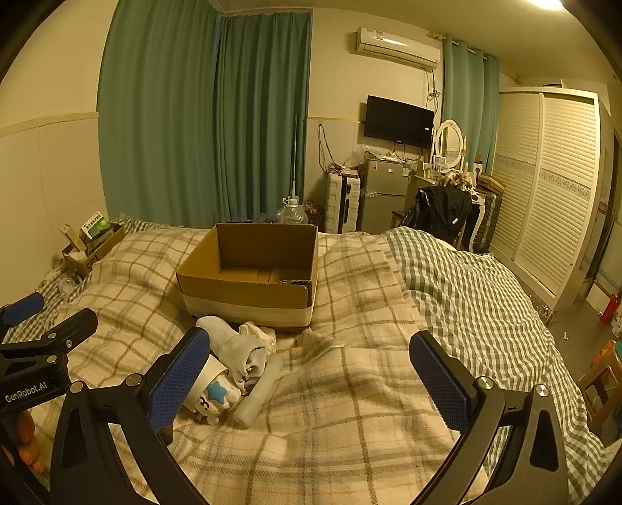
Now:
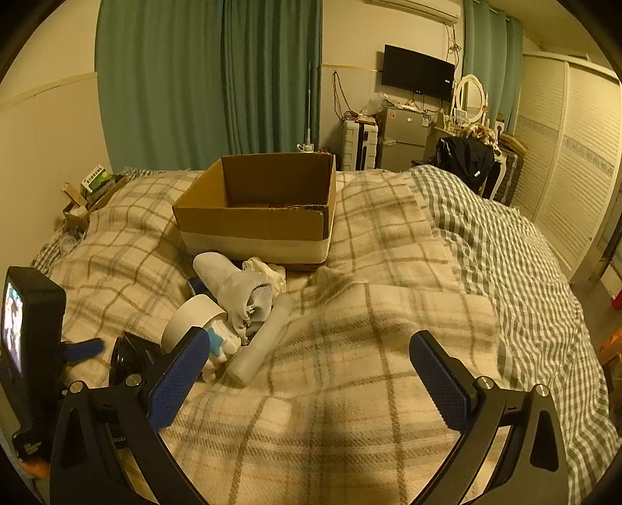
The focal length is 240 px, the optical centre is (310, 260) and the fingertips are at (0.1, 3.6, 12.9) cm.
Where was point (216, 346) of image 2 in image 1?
[221, 396]
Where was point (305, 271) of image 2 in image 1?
[292, 333]
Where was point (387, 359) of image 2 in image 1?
[358, 405]
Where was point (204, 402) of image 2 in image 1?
[217, 440]
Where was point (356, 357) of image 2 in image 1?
[335, 404]
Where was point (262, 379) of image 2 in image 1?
[262, 422]
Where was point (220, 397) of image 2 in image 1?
[229, 436]
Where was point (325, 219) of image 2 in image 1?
[308, 291]
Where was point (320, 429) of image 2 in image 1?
[310, 455]
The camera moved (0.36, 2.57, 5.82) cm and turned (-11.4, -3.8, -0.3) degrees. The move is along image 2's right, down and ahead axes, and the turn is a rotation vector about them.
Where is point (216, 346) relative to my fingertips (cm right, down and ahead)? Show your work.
Match in image 1: (221, 396)
Lens distortion: too large to triangulate
Depth by eye ~ 20.5 cm
Right of the camera ~ -8.9 cm
Down from the camera ~ 8.2 cm
Offset = (right, down, depth) - fingertips = (-8.9, 8.2, 20.5) - (0.1, 3.6, 12.9) = (-9.0, 4.6, 7.6) cm
Would the fingertips close on that exact spot? no
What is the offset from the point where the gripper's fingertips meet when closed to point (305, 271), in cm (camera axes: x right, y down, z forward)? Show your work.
Match in image 1: (292, 333)
Lens distortion: too large to triangulate
Depth by eye ~ 35.2 cm
Right of the camera = (x - centre x) * depth / focal length = (305 - 310) * 35.2 / 240 = -0.7 cm
Down from the camera = (y - centre y) * depth / focal length = (271 - 260) * 35.2 / 240 = 1.6 cm
Offset = (right, down, depth) - fingertips = (-0.7, 1.6, 35.2) - (0.1, 3.6, 12.9) = (-0.8, -2.0, 22.3) cm
Would the fingertips close on that exact spot? no
